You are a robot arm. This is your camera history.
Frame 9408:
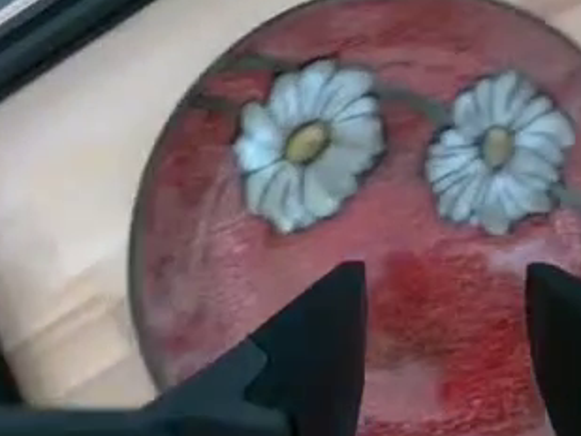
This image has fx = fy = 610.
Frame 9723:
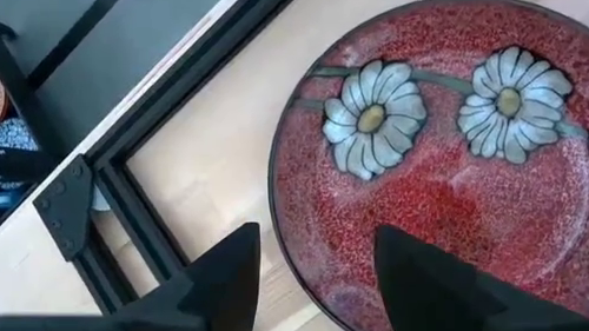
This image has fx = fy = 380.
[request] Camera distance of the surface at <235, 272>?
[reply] It's roughly 72 mm from the lens.
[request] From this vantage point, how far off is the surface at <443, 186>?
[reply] Around 235 mm.
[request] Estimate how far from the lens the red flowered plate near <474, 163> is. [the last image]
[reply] It's roughly 231 mm from the lens.
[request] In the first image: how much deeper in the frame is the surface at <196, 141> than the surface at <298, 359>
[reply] That's about 200 mm.
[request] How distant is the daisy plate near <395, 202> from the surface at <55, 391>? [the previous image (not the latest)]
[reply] Best guess: 176 mm.
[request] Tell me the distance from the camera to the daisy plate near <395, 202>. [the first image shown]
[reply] Roughly 250 mm.
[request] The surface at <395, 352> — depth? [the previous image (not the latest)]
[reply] Around 244 mm.
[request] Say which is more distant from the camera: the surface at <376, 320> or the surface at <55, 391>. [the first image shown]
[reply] The surface at <55, 391>, I'd say.
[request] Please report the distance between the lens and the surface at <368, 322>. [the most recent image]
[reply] I'd estimate 232 mm.
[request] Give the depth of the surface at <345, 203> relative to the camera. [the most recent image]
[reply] 250 mm or so.
